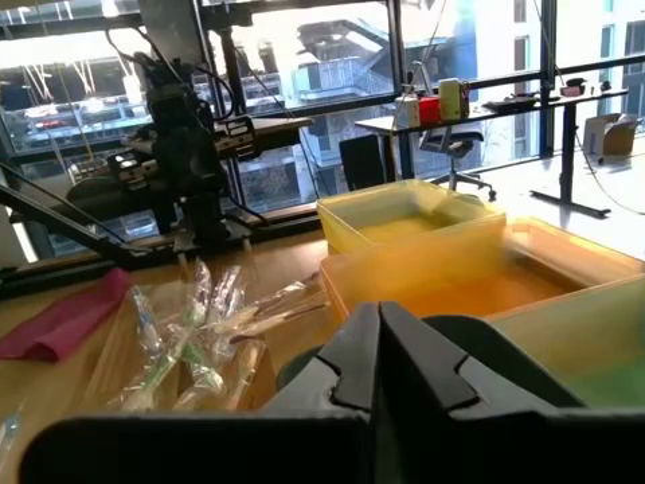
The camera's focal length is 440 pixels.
range to point [160, 258] (meters): 0.72
depth reading for point [133, 93] (meters): 3.27
range to point [625, 195] (meters): 3.11
